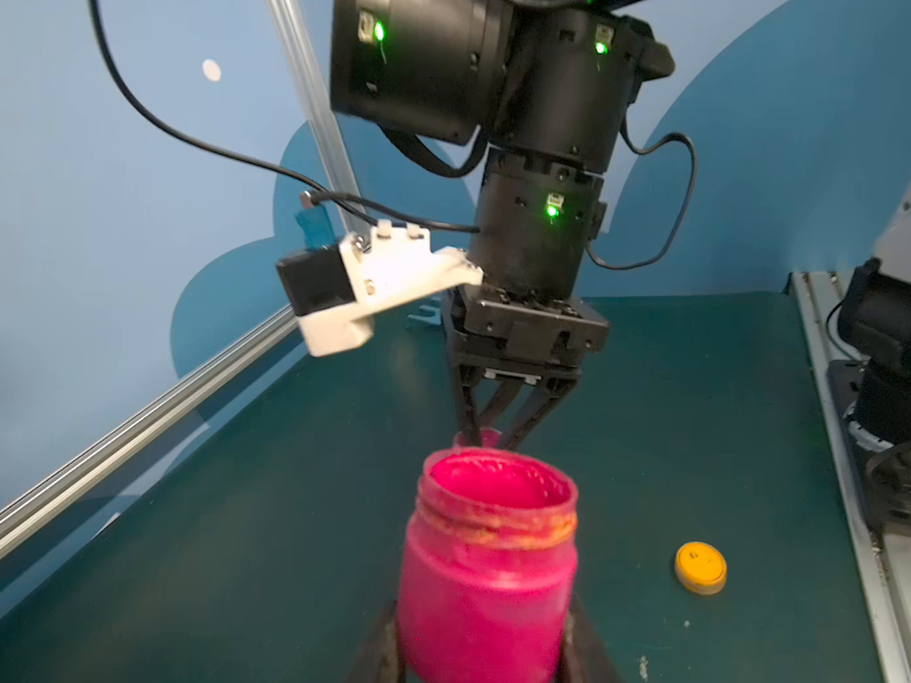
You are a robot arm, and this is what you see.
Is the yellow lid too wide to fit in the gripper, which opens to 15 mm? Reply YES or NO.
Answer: YES
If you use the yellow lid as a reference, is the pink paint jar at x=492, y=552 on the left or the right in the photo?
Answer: left
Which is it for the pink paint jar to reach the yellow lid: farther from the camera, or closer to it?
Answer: farther
